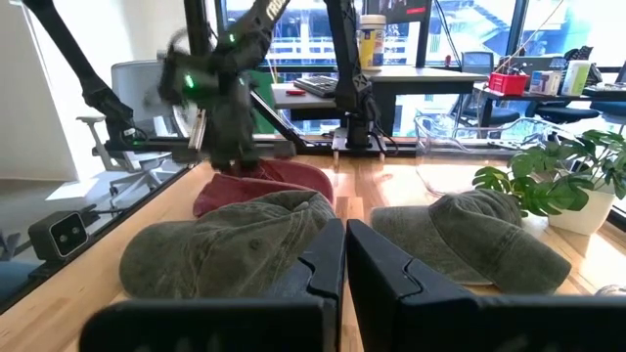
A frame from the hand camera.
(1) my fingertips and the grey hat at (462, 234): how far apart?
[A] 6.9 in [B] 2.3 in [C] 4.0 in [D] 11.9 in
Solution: D
